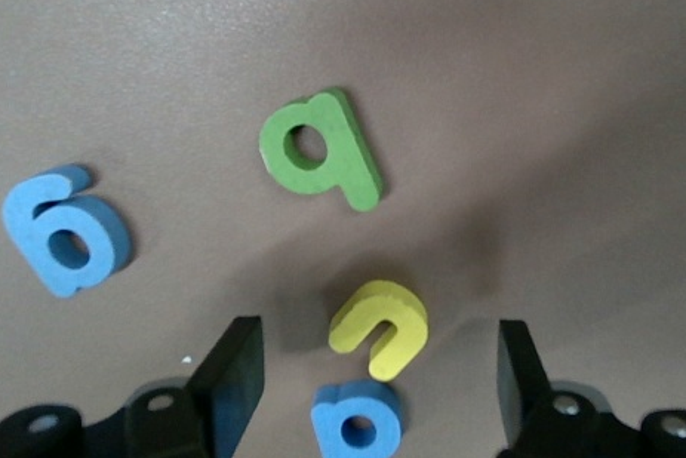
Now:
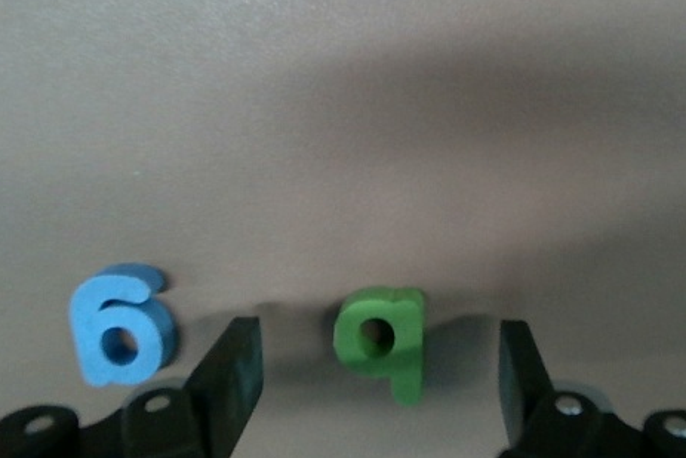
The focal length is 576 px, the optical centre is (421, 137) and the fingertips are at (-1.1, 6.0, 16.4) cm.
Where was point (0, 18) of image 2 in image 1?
out of view
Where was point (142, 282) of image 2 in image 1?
[64, 177]
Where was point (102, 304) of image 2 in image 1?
[34, 211]
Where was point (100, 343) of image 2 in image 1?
[48, 251]
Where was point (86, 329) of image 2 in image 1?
[31, 243]
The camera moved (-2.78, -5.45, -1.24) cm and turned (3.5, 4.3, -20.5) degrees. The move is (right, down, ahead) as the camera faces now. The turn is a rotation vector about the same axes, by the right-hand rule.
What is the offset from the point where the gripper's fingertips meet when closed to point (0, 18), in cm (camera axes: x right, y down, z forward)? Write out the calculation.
Same point in image 1: out of view, so can't triangulate
Depth ≈ 14.7 cm
Right of the camera ≈ -10.9 cm
Down from the camera ≈ -3.1 cm
From the fingertips = (right, down, depth) - fingertips = (-10.9, -3.1, 14.7) - (-1.1, 6.0, 16.4) = (-9.8, -9.1, -1.7) cm
Between the fingers? no
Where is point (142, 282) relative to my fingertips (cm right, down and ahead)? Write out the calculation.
Same point in image 1: (64, 177)
Lens distortion: small
Without the rotation = (64, 177) rotated by (-3.5, -4.3, 20.5) degrees = (5, 72)
Parallax in y = 72 - 282 = -210 px
Pixels from centre = 72 - 137 = -65 px
Depth = (focal length * move down - pixels from centre * move ahead) / parallax = (576 * (-5.45) - (-65) * (-1.24)) / (-210) = (-3139.2 - 80.6) / (-210) = -3219.8 / (-210) = 15.3 cm
Right of the camera = (x - centre x) * depth / focal length = (142 - 421) * 15.3 / 576 = -7.4 cm
Down from the camera = (y - centre y) * depth / focal length = (282 - 137) * 15.3 / 576 = 3.9 cm
From the fingertips = (right, down, depth) - fingertips = (-7.4, 3.9, 15.3) - (-1.1, 6.0, 16.4) = (-6.3, -2.1, -1.1) cm
Between the fingers? no
